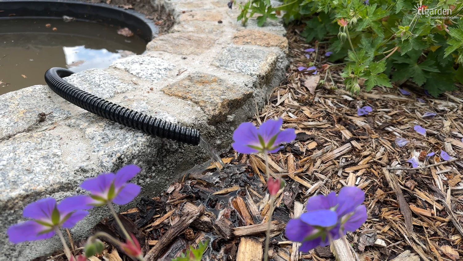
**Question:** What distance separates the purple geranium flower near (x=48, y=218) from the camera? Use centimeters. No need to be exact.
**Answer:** 21

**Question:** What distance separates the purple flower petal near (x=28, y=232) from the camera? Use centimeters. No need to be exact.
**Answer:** 21

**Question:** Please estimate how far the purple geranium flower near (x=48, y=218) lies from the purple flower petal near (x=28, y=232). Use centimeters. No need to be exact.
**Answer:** 1

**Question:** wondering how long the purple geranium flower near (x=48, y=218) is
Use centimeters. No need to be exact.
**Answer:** 4

